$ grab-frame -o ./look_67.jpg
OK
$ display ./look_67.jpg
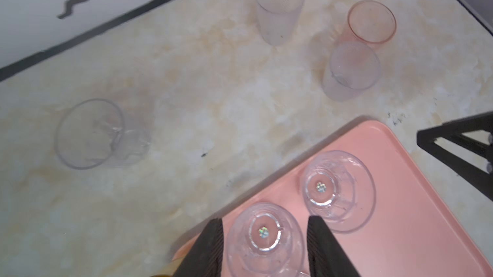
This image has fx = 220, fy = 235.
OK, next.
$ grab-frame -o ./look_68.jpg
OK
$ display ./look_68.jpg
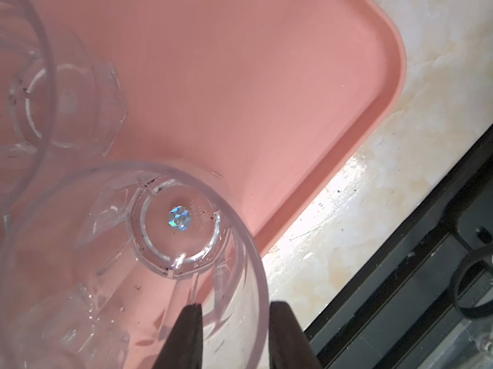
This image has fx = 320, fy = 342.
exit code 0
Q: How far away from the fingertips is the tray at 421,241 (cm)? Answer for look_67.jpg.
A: around 34 centimetres
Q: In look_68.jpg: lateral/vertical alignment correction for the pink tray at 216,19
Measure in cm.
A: left by 1 centimetre, up by 7 centimetres
